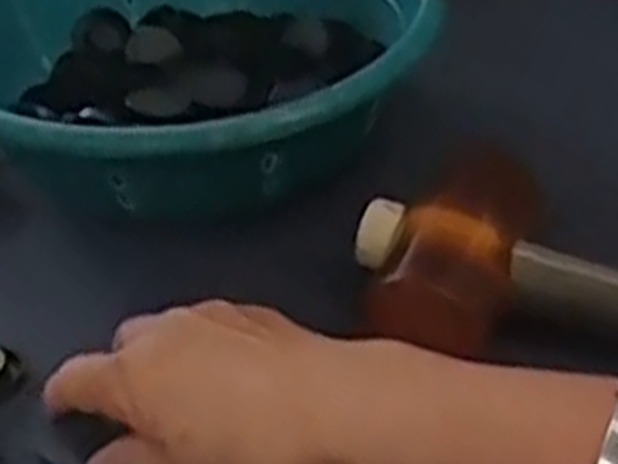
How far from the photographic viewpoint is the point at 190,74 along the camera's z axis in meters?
0.669

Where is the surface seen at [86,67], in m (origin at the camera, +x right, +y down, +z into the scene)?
(-0.126, -0.094, 0.694)

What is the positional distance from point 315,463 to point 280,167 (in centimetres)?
18.9

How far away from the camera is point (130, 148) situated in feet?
1.715

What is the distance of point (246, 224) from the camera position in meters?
0.585

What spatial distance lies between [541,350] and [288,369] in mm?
134

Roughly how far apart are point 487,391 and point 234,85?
29.9 cm

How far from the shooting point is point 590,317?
49.1 cm

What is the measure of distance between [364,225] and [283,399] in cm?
12.8

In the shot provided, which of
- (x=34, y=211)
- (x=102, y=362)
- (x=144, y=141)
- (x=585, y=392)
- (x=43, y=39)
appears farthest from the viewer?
(x=43, y=39)

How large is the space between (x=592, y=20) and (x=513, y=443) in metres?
0.527

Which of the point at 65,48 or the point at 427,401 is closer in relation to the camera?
the point at 427,401

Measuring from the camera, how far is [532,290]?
19.61 inches

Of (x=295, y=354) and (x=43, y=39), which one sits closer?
(x=295, y=354)

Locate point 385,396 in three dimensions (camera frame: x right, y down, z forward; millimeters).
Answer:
(26, 55, 405)

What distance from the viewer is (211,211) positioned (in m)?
0.580

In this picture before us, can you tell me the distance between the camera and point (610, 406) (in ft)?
1.266

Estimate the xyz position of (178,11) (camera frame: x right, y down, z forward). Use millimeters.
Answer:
(-78, -132, 725)

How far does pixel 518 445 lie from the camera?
0.386 meters

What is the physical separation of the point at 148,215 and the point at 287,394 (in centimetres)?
19.0

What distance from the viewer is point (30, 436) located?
489 millimetres

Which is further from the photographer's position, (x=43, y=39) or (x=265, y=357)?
(x=43, y=39)

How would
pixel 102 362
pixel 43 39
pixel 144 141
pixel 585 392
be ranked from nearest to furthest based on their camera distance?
pixel 585 392
pixel 102 362
pixel 144 141
pixel 43 39
